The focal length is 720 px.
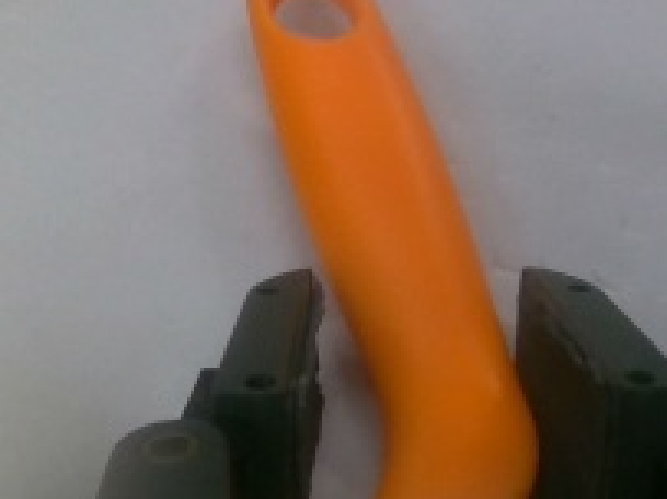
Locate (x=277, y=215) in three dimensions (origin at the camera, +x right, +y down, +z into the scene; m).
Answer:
(-0.010, -0.006, 0.126)

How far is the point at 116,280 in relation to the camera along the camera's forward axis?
0.121m

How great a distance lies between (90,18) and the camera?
0.154 m

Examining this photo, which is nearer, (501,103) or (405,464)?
(405,464)

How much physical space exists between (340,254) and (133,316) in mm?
43

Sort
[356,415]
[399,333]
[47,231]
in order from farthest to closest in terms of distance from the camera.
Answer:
[47,231] > [356,415] > [399,333]

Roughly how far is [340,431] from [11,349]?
5.5 cm

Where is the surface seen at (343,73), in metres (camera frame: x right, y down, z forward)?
(0.001, -0.025, 0.102)

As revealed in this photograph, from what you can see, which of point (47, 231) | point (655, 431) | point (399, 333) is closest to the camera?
point (655, 431)

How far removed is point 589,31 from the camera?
0.474ft

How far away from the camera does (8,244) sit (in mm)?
126

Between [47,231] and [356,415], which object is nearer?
[356,415]

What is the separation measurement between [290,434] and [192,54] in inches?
3.92

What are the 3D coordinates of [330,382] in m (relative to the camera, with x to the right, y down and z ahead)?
(0.000, 0.019, 0.102)

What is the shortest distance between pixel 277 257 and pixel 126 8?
7.1cm

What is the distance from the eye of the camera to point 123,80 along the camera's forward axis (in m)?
0.144

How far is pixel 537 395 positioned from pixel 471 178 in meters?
0.055

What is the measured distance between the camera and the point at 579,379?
0.072 metres

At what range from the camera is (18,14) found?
155mm

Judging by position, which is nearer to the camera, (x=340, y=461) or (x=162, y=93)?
(x=340, y=461)

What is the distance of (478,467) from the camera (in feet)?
0.256

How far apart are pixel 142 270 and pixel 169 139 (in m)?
0.028

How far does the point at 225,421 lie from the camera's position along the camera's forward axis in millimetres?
69
